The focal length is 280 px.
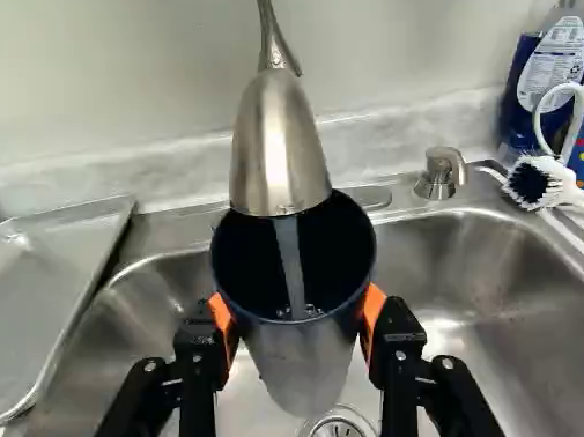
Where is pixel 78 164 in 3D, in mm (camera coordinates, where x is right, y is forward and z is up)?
(-322, 426, 80)

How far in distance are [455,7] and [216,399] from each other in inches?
25.17

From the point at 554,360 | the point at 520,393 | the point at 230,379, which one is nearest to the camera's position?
the point at 554,360

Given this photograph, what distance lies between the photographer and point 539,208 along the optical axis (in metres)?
0.332

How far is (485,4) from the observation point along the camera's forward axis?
1.187 feet

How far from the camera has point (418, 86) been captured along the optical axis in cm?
41.9

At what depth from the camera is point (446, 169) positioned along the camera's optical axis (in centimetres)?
35.8

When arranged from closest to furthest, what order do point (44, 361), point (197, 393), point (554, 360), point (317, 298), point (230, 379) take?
point (197, 393), point (317, 298), point (44, 361), point (554, 360), point (230, 379)

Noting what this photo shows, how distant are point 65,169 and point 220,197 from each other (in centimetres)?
23.1

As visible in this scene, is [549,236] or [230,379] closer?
[549,236]

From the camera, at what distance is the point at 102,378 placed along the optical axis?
0.309 metres

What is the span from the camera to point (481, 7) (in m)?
0.365

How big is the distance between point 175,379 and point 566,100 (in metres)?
0.482

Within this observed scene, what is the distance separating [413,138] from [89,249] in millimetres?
508

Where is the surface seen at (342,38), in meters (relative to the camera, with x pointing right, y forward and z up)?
(0.067, 0.375, 0.234)

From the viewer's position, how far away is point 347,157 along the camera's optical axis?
44.5 cm

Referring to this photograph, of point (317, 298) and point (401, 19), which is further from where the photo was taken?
point (401, 19)

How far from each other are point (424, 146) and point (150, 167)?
429mm

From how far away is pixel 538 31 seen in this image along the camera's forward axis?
34.2 cm

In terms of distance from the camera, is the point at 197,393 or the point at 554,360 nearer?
the point at 197,393

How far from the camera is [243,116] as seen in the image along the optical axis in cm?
14.5

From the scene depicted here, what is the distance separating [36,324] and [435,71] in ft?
1.984

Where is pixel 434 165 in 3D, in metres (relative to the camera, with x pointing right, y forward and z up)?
(0.188, 0.367, 0.069)
